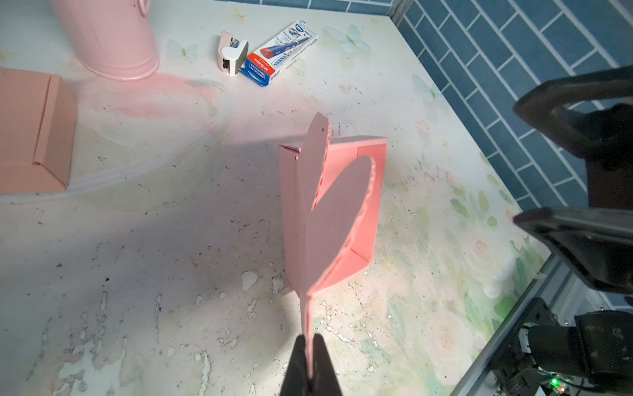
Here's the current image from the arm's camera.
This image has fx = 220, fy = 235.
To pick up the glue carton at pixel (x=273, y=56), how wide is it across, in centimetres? Around 5.4 centimetres, I'd say.
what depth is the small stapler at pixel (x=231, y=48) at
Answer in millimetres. I'd estimate 347 millimetres.
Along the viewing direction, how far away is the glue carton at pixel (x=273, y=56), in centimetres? Somewhere near 39.2 centimetres.
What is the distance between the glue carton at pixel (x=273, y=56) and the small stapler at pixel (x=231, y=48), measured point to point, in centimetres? Roughly 7.6 centimetres in a straight line.
